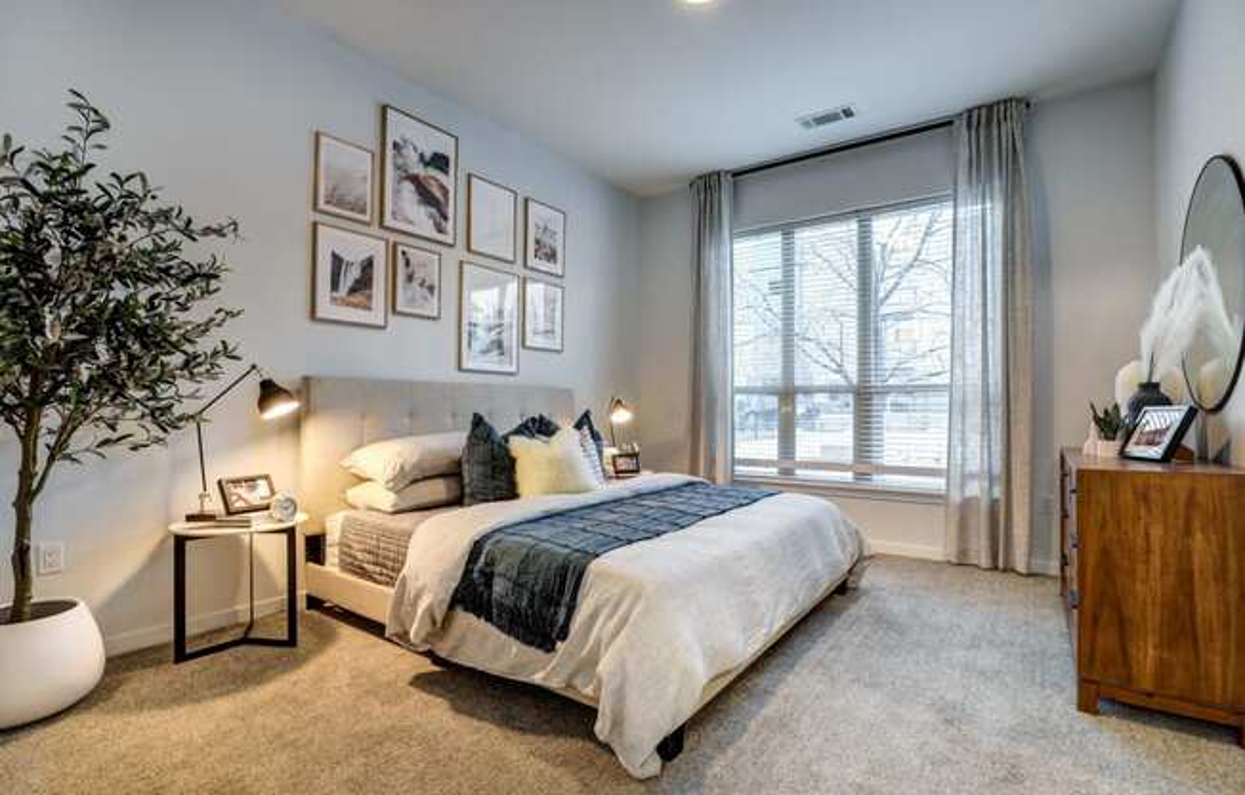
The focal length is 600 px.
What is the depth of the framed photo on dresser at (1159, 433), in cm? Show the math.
Edges: (1120, 455), (1196, 408)
Real size ≈ 33.2 cm
Size in the image = sqrt((1196 - 1120)^2 + (455 - 408)^2) = 89 px
Depth = focal length * real size / size in the image = 600 * 33.2 / 89 = 223.8 cm
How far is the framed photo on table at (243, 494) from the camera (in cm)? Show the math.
Edges: (220, 497), (276, 490)
Real size ≈ 24.4 cm
Size in the image = sqrt((276 - 220)^2 + (497 - 490)^2) = 56 px
Depth = focal length * real size / size in the image = 600 * 24.4 / 56 = 261.4 cm
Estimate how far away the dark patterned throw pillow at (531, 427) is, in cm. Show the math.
Edges: (507, 430), (560, 429)
Real size ≈ 27.4 cm
Size in the image = sqrt((560 - 507)^2 + (430 - 429)^2) = 53 px
Depth = focal length * real size / size in the image = 600 * 27.4 / 53 = 310.2 cm
